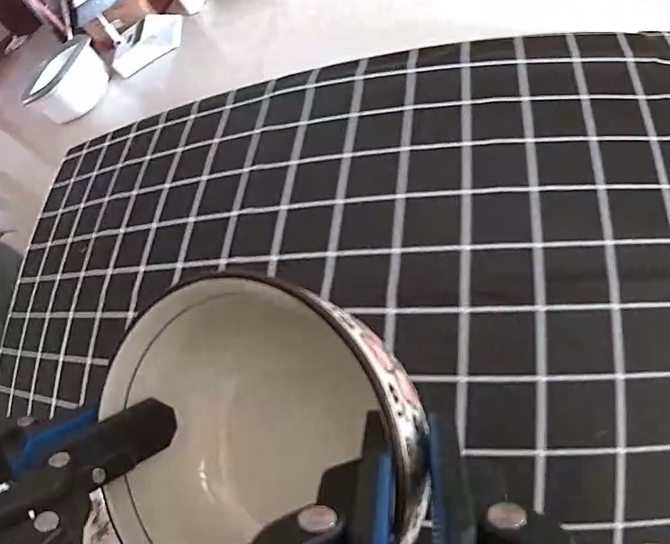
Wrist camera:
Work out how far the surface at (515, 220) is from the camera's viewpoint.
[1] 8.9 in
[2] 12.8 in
2
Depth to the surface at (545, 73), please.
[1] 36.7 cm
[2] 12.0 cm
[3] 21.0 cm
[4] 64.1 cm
1
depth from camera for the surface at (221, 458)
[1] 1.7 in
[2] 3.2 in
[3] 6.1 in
3
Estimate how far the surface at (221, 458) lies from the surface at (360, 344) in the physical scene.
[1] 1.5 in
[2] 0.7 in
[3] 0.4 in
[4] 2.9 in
4
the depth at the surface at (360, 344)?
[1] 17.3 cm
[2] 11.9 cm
2
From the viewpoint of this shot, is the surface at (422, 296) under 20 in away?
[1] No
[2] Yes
2
